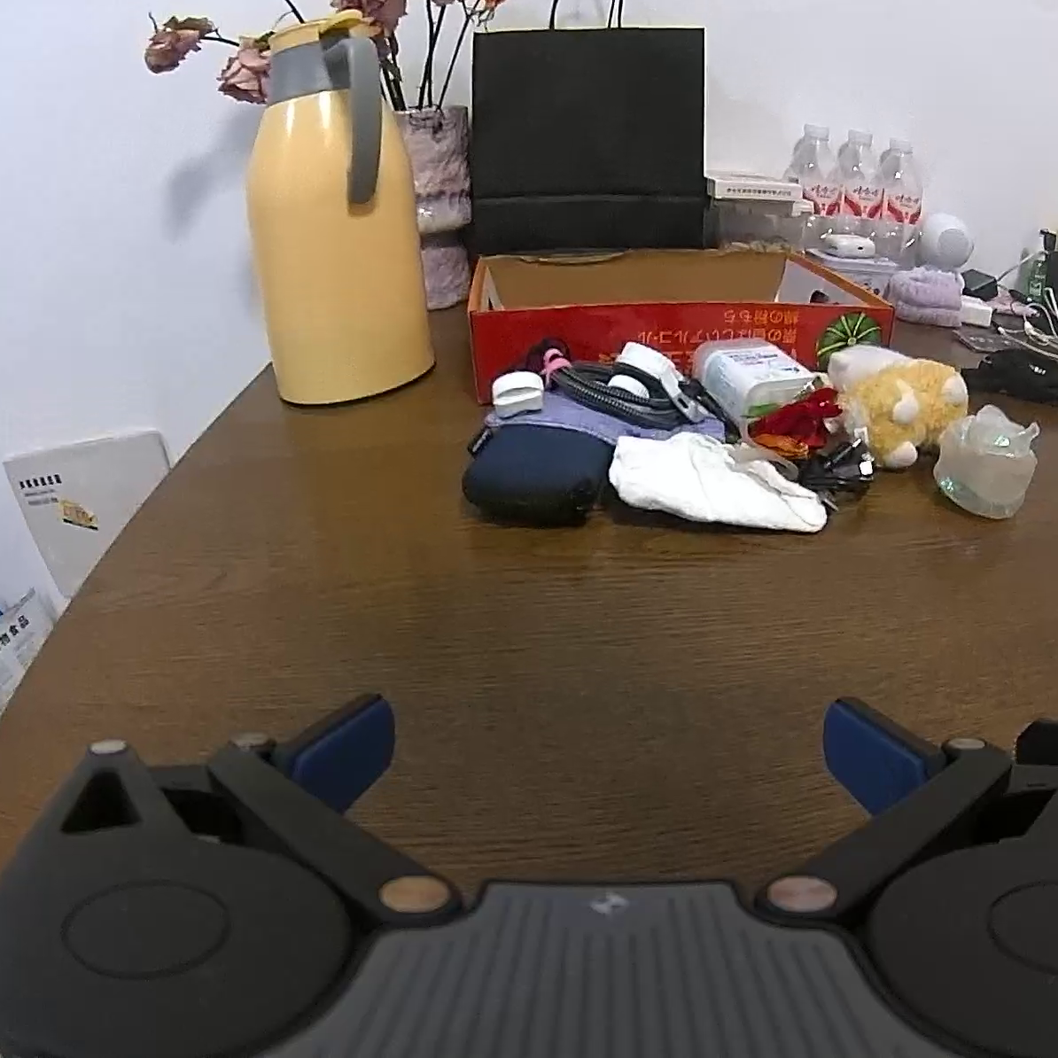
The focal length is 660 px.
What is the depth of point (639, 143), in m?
0.61
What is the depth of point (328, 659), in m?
0.26
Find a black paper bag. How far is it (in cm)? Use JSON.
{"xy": [587, 124], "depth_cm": 59.9}
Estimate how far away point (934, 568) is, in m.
0.31
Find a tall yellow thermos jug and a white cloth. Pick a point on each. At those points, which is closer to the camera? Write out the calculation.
Tall yellow thermos jug: at (331, 175), depth: about 38.1 cm
White cloth: at (690, 476), depth: about 33.8 cm
Compare the depths: 33.8 < 38.1
Closer: white cloth
